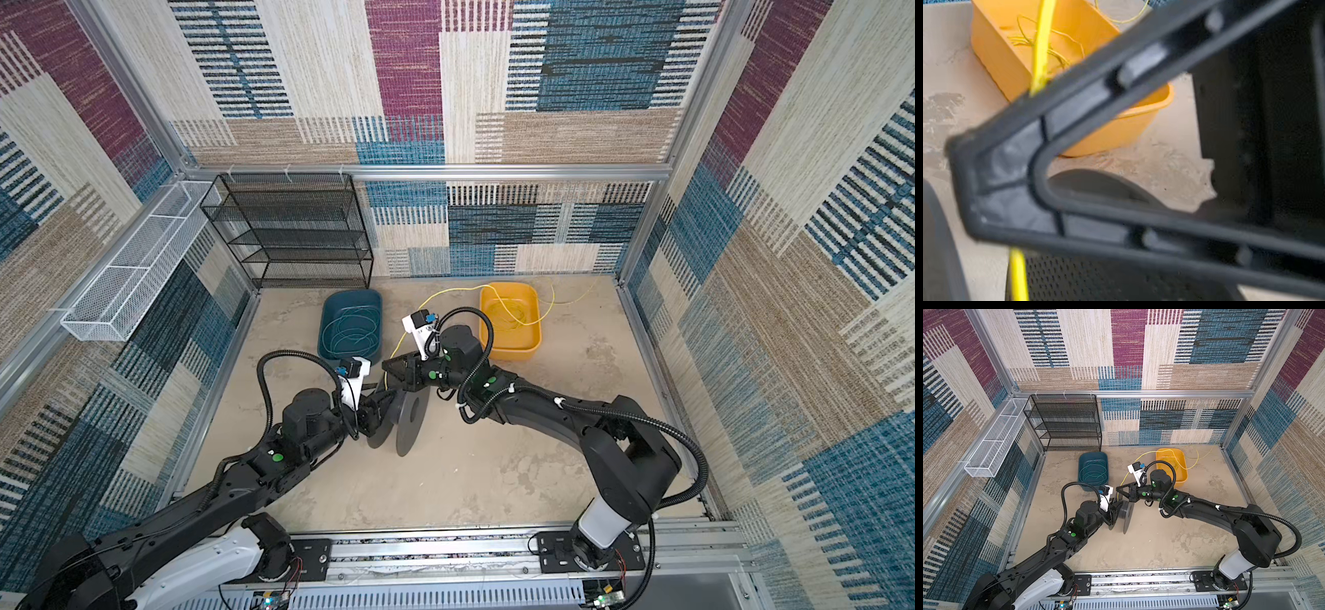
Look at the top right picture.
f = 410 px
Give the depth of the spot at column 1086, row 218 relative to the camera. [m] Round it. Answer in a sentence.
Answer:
From where the picture was taken, the spot at column 1086, row 218 is about 0.07 meters away.
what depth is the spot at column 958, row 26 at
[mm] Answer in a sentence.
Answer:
The distance between the lens and the spot at column 958, row 26 is 510 millimeters.
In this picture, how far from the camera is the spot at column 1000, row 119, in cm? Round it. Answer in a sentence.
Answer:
In this image, the depth of the spot at column 1000, row 119 is roughly 6 centimeters.
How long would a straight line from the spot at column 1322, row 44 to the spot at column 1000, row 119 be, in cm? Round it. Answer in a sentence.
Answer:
The actual distance between the spot at column 1322, row 44 and the spot at column 1000, row 119 is close to 5 centimeters.
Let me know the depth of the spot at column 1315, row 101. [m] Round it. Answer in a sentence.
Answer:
Along the camera's viewing axis, the spot at column 1315, row 101 is 0.08 meters out.
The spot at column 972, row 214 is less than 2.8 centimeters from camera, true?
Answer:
no
